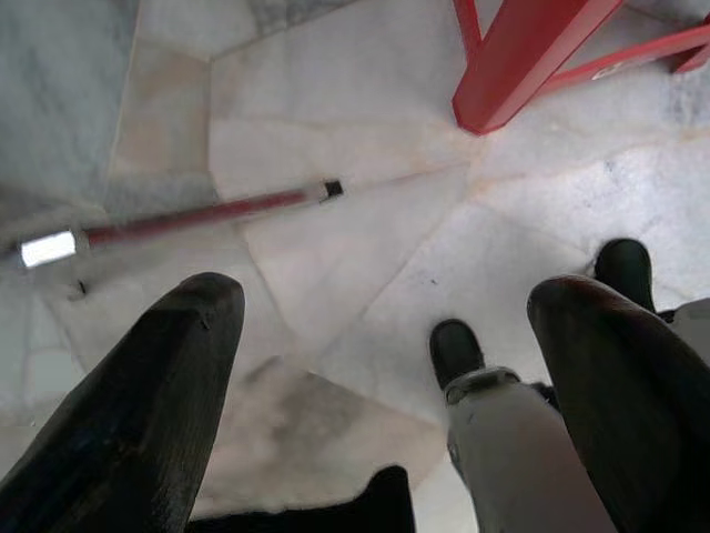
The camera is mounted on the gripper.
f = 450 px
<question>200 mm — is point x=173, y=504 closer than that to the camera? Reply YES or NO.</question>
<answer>YES</answer>
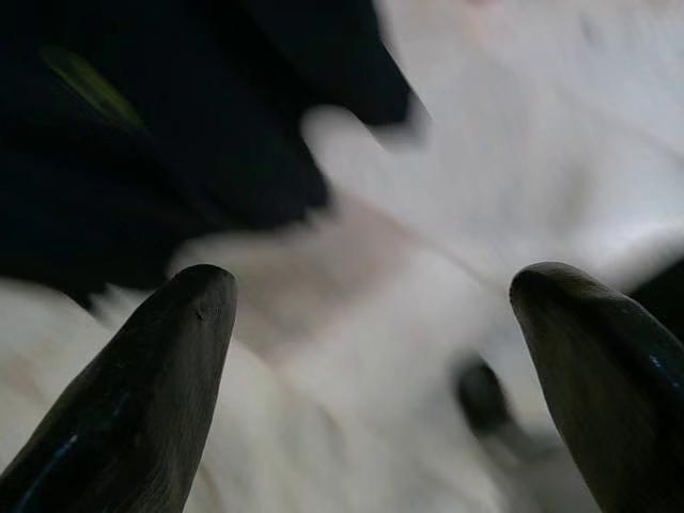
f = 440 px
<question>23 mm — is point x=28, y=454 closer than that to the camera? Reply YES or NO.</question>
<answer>NO</answer>
